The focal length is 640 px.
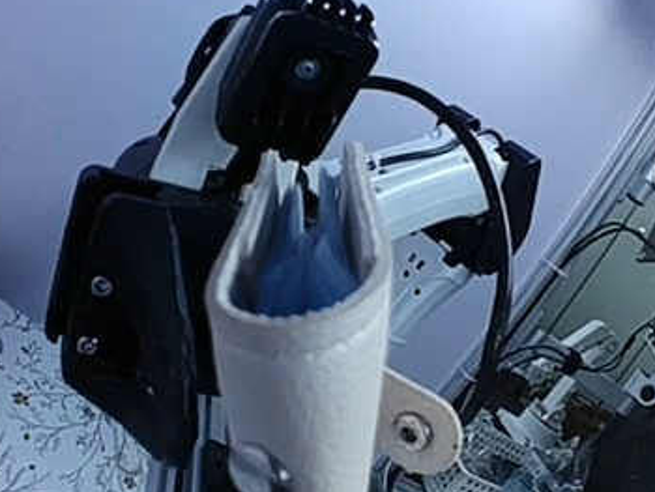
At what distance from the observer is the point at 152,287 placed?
0.535 ft

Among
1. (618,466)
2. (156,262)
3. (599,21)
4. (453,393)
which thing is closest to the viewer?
(156,262)

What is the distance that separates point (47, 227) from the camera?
714 mm

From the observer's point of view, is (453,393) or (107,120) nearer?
(107,120)

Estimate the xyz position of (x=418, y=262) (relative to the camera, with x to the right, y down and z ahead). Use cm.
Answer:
(7.5, 1.4, 52.9)

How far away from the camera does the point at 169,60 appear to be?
2.221ft

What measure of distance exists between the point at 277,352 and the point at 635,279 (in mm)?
4623

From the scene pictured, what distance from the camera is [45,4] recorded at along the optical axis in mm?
635

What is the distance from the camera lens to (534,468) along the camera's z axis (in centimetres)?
83.2

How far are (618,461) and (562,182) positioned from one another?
1714 mm

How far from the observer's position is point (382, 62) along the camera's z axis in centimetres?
71.0

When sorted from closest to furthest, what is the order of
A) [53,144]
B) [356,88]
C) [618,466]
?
[356,88]
[53,144]
[618,466]

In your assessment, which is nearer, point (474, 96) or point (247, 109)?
point (247, 109)

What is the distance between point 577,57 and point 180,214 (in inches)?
27.48

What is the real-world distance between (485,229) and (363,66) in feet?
1.148

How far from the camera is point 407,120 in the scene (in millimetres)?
740

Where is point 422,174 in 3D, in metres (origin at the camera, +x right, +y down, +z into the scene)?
(0.064, -0.048, 0.426)

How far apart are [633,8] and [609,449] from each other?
187.1cm

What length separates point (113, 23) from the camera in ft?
2.146

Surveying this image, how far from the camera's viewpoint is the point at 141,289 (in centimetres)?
16.5

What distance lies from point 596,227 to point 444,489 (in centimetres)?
43.5

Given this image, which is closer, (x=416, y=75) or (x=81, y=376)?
(x=81, y=376)

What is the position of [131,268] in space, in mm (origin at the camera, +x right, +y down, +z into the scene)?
(-54, 7, 170)
